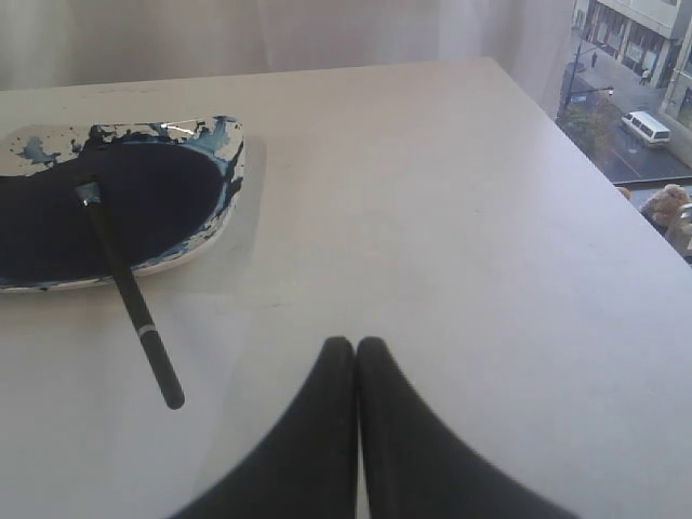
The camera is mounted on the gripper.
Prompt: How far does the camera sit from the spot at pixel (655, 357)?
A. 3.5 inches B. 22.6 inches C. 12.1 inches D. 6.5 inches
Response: C

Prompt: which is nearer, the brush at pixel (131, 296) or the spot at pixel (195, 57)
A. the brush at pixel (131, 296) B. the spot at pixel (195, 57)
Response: A

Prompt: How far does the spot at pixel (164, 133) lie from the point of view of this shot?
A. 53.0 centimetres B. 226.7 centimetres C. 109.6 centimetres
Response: A

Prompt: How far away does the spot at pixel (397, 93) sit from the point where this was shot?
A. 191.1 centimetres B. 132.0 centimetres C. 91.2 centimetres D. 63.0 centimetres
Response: D

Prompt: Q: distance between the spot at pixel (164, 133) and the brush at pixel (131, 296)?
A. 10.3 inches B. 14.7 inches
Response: A

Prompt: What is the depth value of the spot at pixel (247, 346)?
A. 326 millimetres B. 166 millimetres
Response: A

